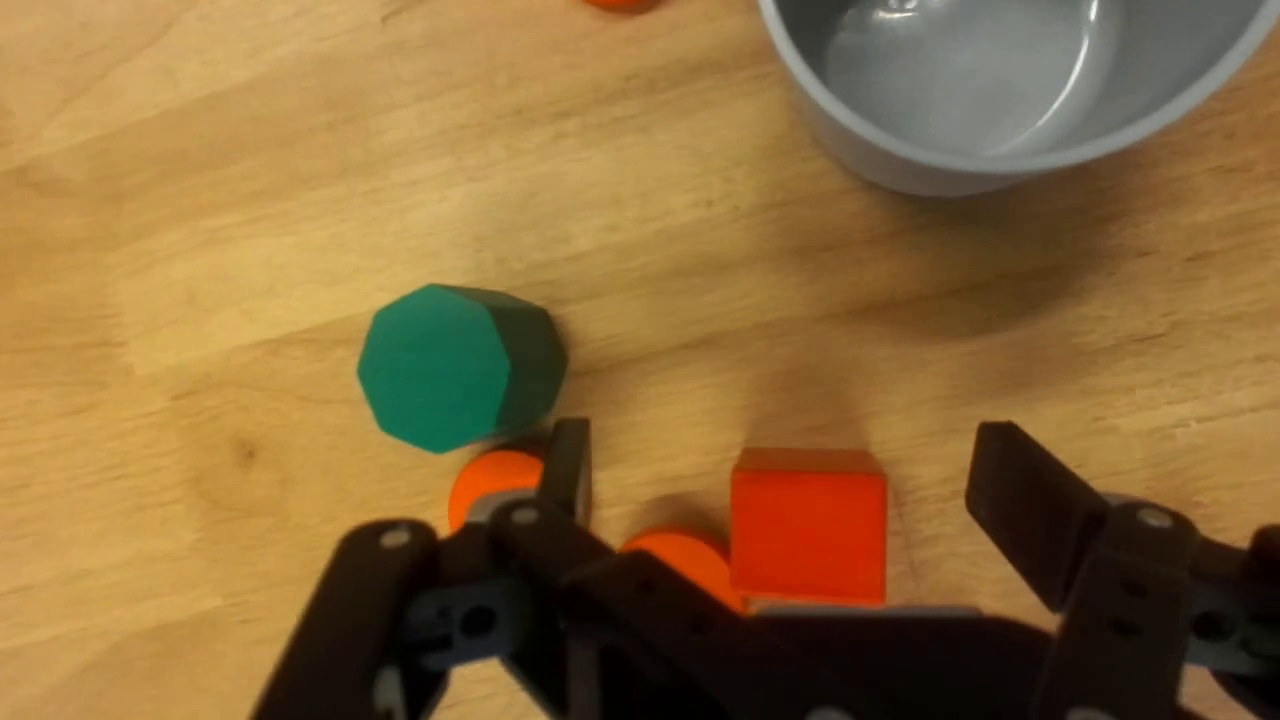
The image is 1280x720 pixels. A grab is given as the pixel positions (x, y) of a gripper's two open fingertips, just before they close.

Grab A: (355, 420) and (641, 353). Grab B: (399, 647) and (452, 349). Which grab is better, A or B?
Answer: A

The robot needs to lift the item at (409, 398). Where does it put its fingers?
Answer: [[478, 249], [497, 478]]

